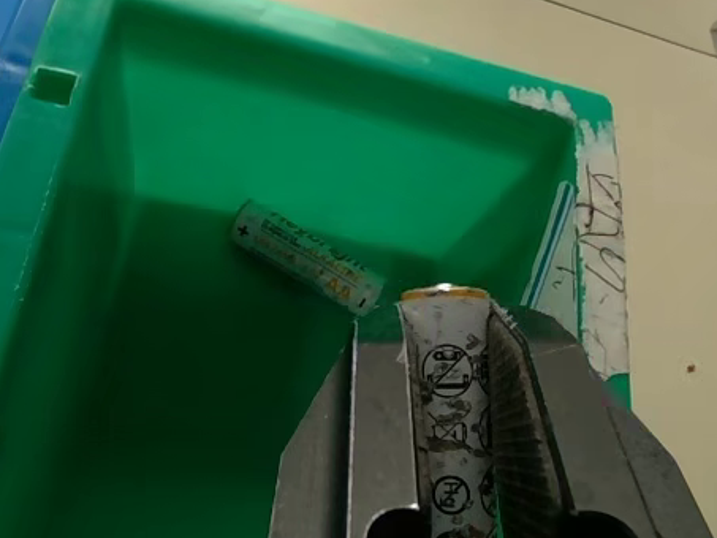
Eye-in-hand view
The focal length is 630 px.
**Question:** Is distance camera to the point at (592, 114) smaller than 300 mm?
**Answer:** yes

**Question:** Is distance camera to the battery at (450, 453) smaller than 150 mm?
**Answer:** yes

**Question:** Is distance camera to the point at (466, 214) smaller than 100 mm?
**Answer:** no

